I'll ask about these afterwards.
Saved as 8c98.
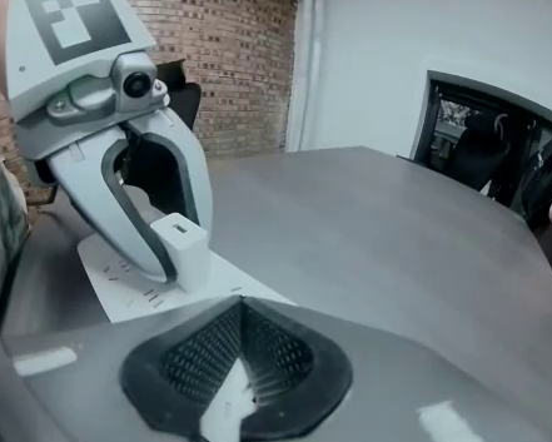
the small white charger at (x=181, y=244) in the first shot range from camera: 4 inches.
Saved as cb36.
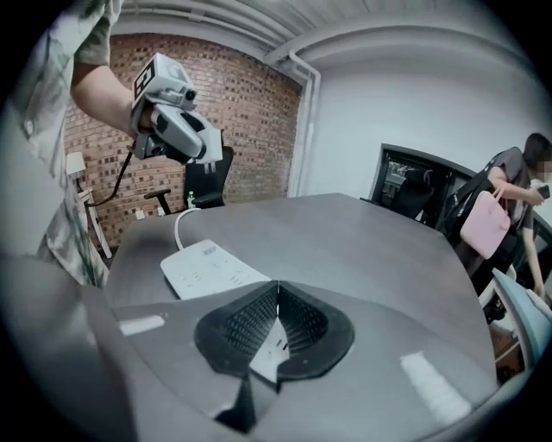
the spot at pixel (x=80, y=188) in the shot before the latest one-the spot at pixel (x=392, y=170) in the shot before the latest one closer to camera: The spot at pixel (x=80, y=188) in the shot before the latest one.
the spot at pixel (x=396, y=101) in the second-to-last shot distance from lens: 46 inches.
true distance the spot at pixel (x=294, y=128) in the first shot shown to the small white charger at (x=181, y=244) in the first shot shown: 71 inches.
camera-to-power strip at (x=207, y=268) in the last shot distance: 6 inches.
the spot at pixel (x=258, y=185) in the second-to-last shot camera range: 13 inches.
